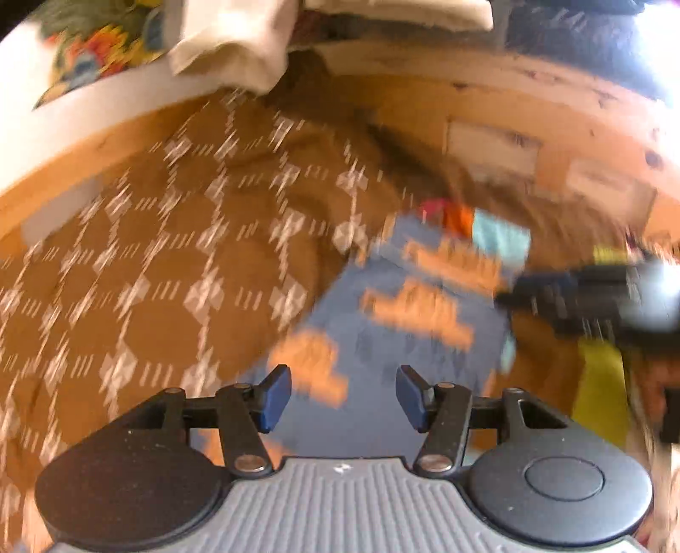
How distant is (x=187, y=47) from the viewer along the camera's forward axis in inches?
8.01

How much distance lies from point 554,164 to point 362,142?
25.9 cm

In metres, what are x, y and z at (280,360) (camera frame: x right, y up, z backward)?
(-0.049, -0.055, -0.229)

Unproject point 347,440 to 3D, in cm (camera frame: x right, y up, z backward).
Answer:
(0.1, -10.0, -18.8)

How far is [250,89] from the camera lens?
0.320 metres

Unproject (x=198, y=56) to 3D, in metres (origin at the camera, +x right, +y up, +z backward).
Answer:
(-0.143, 0.223, -0.218)

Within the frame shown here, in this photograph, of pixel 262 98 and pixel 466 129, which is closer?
pixel 262 98

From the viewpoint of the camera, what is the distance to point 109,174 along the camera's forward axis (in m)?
0.316

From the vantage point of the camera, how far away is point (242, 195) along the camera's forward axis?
0.981 ft

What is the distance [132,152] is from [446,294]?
432 millimetres

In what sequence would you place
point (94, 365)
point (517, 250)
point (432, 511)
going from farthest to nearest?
point (517, 250) > point (94, 365) > point (432, 511)

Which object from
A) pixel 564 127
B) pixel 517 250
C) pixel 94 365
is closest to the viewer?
pixel 94 365

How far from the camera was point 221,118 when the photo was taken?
315 mm

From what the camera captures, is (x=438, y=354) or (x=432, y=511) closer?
(x=432, y=511)

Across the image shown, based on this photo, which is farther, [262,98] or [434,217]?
[262,98]

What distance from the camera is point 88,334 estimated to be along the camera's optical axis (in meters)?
0.196

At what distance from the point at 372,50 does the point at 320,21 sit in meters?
0.099

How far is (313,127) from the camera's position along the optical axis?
11.61 inches

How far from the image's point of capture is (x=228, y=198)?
30.1cm

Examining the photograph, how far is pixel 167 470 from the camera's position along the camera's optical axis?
48 mm

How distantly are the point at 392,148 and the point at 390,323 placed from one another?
23.1cm

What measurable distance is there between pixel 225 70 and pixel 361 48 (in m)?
0.246

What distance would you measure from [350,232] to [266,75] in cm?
18.9
